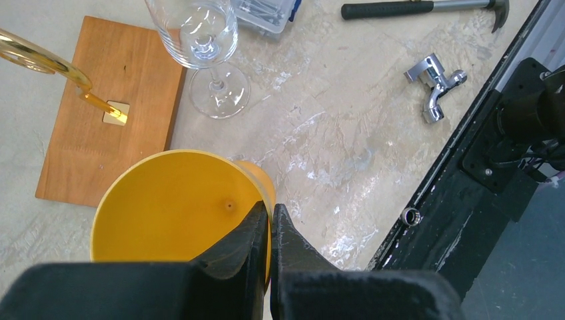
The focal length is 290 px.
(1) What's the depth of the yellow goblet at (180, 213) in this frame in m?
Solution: 0.171 m
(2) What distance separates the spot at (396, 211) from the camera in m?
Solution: 0.367 m
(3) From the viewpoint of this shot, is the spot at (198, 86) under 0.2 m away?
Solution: no
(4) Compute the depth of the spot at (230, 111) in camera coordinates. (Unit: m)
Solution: 0.355 m
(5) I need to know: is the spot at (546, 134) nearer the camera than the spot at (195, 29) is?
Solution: no
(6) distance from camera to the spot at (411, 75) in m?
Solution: 0.350 m
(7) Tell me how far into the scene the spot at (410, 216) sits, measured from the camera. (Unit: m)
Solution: 0.369 m
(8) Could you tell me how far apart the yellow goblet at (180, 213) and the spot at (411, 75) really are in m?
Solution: 0.313 m
